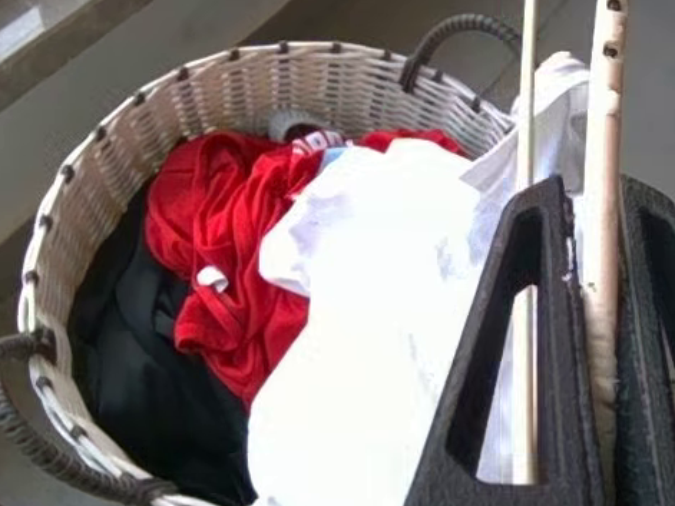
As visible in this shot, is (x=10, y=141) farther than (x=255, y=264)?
Yes

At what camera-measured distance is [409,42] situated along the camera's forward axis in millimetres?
1244

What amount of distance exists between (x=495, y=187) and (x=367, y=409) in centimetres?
18.1

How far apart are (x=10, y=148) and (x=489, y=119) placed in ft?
1.43

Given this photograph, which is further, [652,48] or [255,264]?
[652,48]

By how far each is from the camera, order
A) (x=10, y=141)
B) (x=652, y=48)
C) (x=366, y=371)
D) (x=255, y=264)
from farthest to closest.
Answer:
(x=652, y=48), (x=10, y=141), (x=255, y=264), (x=366, y=371)

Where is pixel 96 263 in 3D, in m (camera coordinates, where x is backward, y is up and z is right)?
(-0.714, -0.007, -0.169)

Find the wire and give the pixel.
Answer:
(612, 7)

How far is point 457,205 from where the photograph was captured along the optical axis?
0.56m

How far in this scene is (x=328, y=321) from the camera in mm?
575

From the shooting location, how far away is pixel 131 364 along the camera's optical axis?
0.64 meters

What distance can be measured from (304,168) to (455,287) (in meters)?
0.18

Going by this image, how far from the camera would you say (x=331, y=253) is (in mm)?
594

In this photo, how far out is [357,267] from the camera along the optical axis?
58.2 centimetres

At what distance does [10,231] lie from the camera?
0.95 metres

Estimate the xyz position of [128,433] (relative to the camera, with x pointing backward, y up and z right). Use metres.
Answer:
(-0.632, -0.116, -0.130)

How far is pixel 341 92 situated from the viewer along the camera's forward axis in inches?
30.54

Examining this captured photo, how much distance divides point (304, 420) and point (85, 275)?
23.4 cm
